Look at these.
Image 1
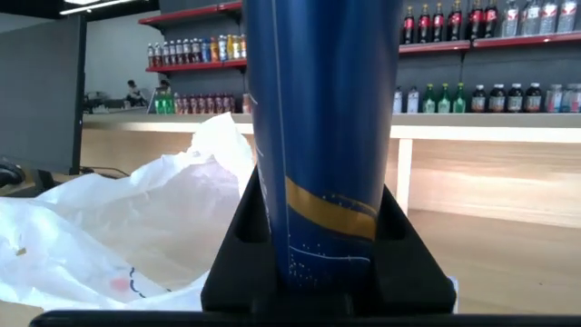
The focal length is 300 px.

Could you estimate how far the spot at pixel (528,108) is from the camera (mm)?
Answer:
1370 mm
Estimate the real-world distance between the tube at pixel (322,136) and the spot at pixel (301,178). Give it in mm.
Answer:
10 mm
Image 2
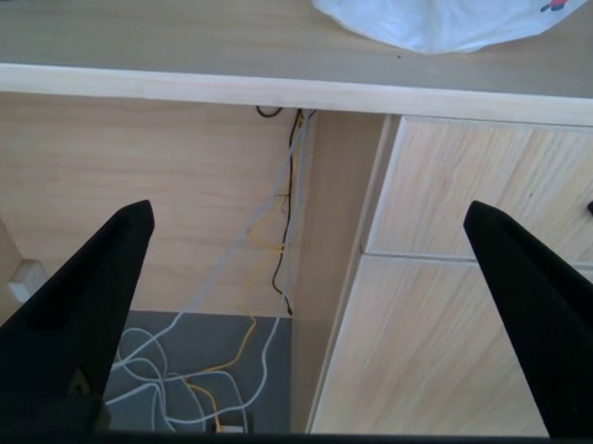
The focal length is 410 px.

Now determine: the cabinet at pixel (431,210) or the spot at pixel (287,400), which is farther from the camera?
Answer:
The spot at pixel (287,400)
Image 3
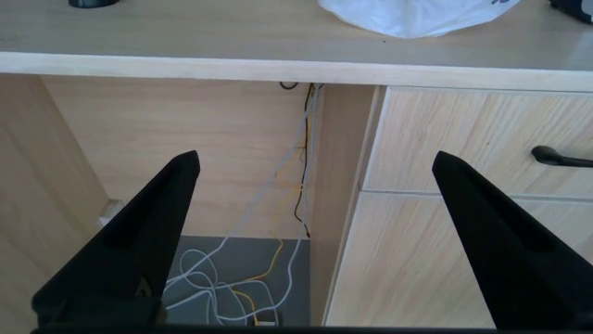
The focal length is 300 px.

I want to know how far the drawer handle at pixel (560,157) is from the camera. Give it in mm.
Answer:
271 mm
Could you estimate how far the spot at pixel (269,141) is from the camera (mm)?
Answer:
846 mm
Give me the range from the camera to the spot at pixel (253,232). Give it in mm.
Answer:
1120 mm
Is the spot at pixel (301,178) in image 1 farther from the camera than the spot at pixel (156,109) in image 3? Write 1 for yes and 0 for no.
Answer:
0
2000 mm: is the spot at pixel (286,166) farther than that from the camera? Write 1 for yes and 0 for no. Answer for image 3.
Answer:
0
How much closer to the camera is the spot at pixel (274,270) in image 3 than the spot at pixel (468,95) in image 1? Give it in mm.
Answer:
581 mm
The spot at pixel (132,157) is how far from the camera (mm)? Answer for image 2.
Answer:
794 mm
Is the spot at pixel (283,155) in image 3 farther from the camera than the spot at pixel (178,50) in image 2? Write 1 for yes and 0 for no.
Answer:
1
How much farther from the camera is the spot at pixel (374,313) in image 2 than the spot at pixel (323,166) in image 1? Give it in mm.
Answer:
315 mm
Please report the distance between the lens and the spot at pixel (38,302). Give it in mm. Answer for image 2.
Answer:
81 mm
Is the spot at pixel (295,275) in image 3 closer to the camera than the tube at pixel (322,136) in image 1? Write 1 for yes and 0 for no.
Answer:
0
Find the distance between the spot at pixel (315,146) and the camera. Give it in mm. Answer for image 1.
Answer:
56 mm
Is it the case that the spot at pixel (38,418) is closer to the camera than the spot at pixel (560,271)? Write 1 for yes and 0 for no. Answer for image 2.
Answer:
1
